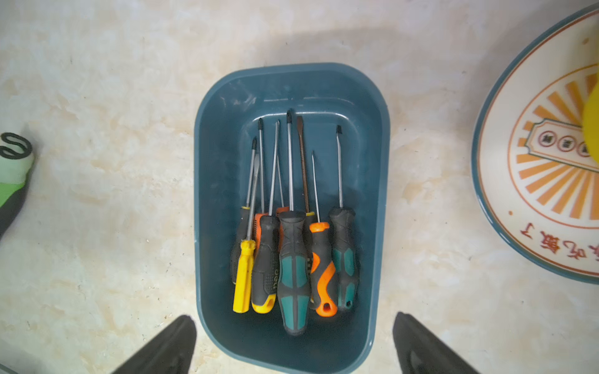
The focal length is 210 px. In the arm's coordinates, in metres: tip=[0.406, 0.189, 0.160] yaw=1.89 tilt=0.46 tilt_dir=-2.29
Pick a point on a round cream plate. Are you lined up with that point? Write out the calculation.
Round cream plate: at (534, 194)
Going straight down, the gripper lands at: (324, 245)
Offset right in the image ≈ 0.176 m
Offset up in the image ≈ 0.050 m
Image right, in the arm's axes = (cos(yaw), sin(yaw)) = (cos(1.89), sin(1.89)) = (-0.314, 0.949)
Image up, in the arm's axes = (-sin(yaw), cos(yaw)) = (-0.949, -0.314)
Move = offset right × image right + offset up × image up = 0.176 × (-0.314, 0.949) + 0.050 × (-0.949, -0.314) = (-0.103, 0.151) m
New position = tip + move = (0.406, 0.189) + (-0.103, 0.151) = (0.303, 0.340) m
Length of the move = √((-0.103)² + 0.151²) = 0.183 m
Lined up (within 0.02 m)? 0.183 ≥ 0.02, so no
